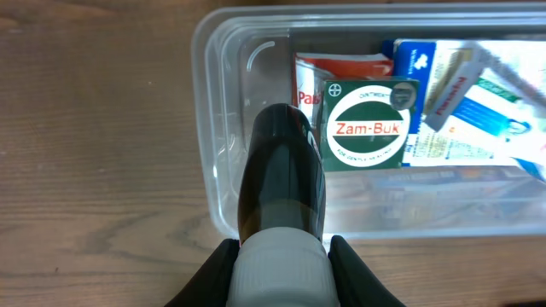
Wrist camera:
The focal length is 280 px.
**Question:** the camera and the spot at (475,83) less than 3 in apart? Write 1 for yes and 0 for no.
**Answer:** 0

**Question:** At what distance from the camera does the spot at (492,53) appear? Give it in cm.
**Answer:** around 20.3 cm

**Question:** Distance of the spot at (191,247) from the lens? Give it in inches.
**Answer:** around 11.9 in

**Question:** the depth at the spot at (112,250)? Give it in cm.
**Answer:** around 30.0 cm

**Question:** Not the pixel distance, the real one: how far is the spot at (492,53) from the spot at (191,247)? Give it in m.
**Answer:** around 0.324 m

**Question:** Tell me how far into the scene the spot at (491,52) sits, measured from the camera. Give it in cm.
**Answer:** around 20.3 cm

